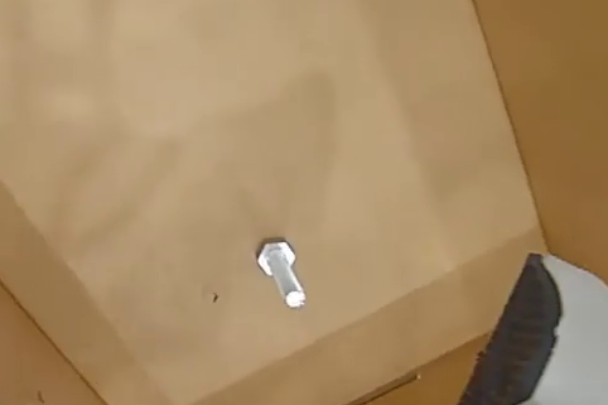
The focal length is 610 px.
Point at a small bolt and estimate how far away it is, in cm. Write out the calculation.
Pixel: (278, 273)
Edges: (264, 241), (306, 300)
Apparent size = sqrt((306 - 264)**2 + (300 - 241)**2) = 72 px
Real size ~ 2.9 cm
Distance = focal length * real size / apparent size = 610 * 2.9 / 72 = 24.6 cm
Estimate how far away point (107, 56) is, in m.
0.206
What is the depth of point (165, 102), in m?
0.216
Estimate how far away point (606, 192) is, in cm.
19.7
